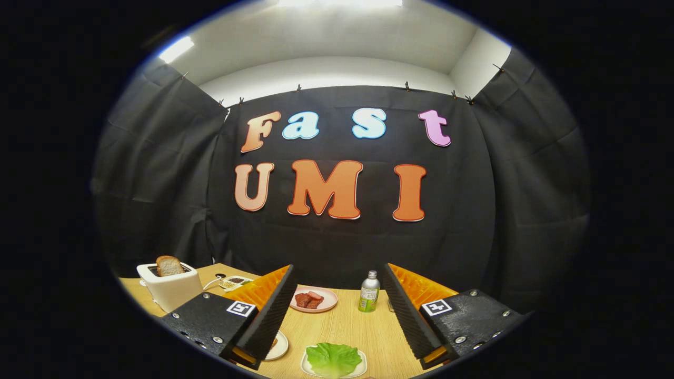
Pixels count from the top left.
How far into the scene is the point at x=434, y=246, counting from the camera, in mm? Digits only.
736
Work out how far the point at x=234, y=276 is from the camera's viewpoint. Use mm. Digits only.
600
Could you estimate how far the point at x=410, y=151 is from the camera, in mm? Digits only.
826
In this picture, how far from the camera is the point at x=441, y=146, in mm? Digits only.
811
Work out how far the point at x=428, y=275 is from the camera's viewpoint. Use mm. Digits only.
722
Would you say the point at x=308, y=81 sits under 440 millimeters away from the camera?
No.
The point at x=411, y=236 — depth, in mm? Digits only.
757
